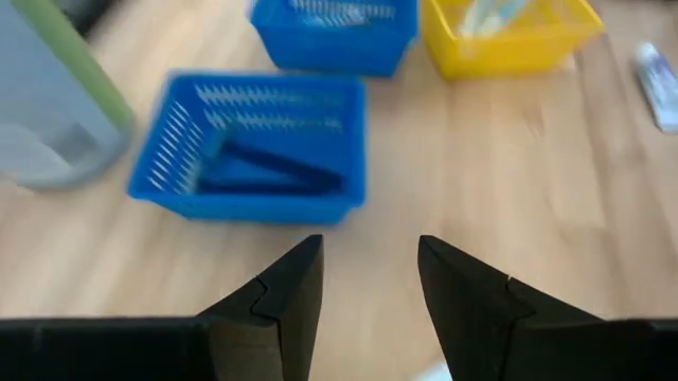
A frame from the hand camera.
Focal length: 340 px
(1) if the hand moves 87 millimeters straight ahead, does it still fall short of the blue bin @ (292, 116)
(yes/no)
Solution: yes
(2) Is the toothpaste tube @ (655, 73) left or right of the gripper, and by how much? I need it in millimeters. Answer in a sentence.
Solution: In the left-right direction, the toothpaste tube @ (655, 73) is displaced from the claw by 309 millimeters to the right.
(3) Does the blue bin @ (292, 116) lie on the left-hand or right-hand side of the gripper? Answer in a sentence.
Solution: The lateral correction needed for the blue bin @ (292, 116) is to the left.
